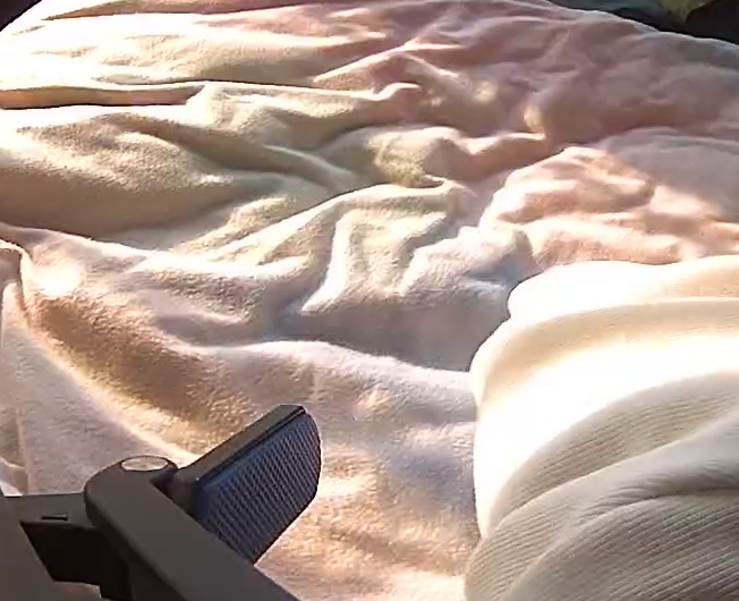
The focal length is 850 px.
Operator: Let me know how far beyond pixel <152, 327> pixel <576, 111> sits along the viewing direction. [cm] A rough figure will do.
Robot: Approximately 20 centimeters.
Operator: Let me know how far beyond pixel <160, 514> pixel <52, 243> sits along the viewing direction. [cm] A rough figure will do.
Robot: Approximately 24 centimeters.
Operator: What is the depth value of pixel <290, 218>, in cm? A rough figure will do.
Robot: Approximately 37 centimeters.
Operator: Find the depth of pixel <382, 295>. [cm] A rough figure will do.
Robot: Approximately 33 centimeters.
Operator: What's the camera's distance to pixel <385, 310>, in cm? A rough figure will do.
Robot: Approximately 33 centimeters.
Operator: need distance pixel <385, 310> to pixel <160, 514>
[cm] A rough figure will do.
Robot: Approximately 24 centimeters.
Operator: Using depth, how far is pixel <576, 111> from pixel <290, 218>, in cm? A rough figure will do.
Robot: Approximately 22 centimeters.
